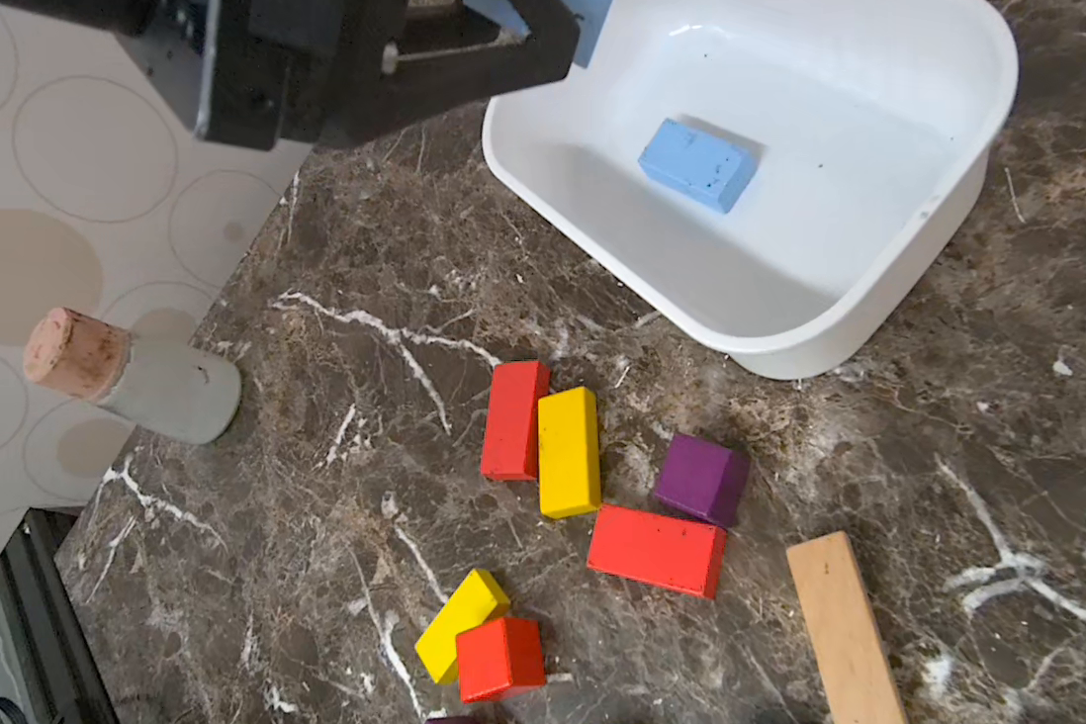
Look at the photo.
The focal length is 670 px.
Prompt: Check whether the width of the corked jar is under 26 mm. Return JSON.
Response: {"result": false}

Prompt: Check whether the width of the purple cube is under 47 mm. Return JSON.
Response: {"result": true}

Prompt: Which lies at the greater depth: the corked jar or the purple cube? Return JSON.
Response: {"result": "corked jar"}

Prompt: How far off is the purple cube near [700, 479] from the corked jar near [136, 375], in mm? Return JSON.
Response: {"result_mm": 394}

